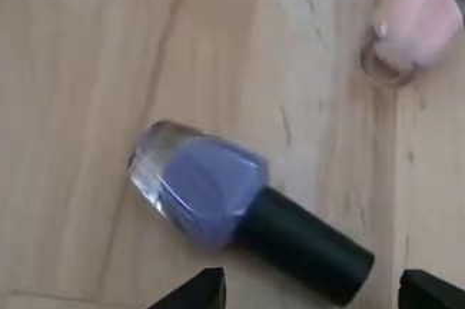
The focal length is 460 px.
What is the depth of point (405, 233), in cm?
12.8
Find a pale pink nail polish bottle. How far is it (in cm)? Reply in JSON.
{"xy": [419, 16], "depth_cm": 13.7}
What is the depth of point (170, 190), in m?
0.114
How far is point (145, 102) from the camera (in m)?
0.132
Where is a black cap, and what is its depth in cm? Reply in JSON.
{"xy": [282, 232], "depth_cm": 11.2}
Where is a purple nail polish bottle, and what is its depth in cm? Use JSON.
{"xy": [199, 176], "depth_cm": 11.3}
